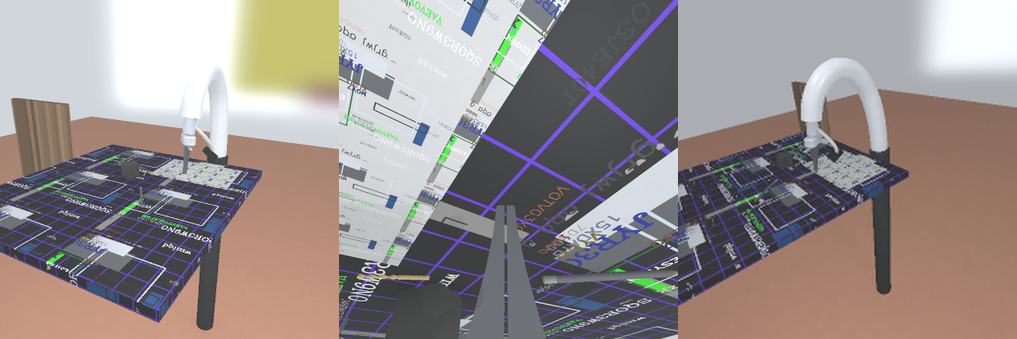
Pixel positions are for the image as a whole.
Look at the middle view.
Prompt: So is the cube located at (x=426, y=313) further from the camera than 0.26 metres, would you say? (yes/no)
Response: no

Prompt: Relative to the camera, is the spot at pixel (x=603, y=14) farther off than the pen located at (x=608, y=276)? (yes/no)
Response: no

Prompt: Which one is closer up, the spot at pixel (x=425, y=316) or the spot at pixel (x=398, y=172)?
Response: spot at pixel (x=398, y=172)

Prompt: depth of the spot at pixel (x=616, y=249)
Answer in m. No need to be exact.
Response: 0.19

